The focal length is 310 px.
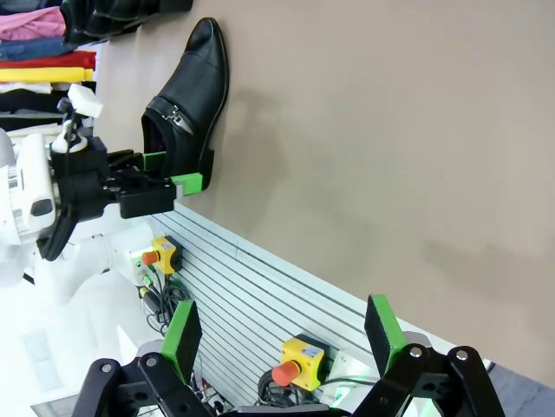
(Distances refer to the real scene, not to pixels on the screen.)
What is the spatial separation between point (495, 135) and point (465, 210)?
0.07 metres

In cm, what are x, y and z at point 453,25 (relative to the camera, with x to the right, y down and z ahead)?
(16.2, -17.3, 21.9)

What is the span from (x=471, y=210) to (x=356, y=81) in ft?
0.56

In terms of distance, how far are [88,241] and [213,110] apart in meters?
0.63

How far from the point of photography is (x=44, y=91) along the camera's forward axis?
4.452ft

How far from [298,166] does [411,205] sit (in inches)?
5.51

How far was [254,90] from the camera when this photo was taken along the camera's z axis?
0.39 m

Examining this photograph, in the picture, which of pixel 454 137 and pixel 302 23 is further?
pixel 302 23

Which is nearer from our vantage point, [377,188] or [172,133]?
[377,188]

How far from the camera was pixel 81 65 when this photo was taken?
149.2 cm

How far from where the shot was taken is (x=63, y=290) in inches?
27.11

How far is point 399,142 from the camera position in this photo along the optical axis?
280 millimetres

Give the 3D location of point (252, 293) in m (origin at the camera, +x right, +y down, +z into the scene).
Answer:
(-0.053, 0.170, 0.668)

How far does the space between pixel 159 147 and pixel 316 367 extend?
450 mm

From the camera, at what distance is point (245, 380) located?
0.74 metres

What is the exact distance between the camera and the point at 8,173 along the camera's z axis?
22.1 centimetres

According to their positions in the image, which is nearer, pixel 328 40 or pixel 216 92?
pixel 328 40

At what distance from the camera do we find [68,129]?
249 millimetres

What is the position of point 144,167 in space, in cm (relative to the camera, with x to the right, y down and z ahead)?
(-18.1, -6.5, 40.1)

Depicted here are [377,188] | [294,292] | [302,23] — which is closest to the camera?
[377,188]

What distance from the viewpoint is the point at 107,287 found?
3.804 ft

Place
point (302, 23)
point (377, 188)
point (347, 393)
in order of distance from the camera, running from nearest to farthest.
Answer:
point (377, 188)
point (302, 23)
point (347, 393)

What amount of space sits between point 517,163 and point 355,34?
204 millimetres
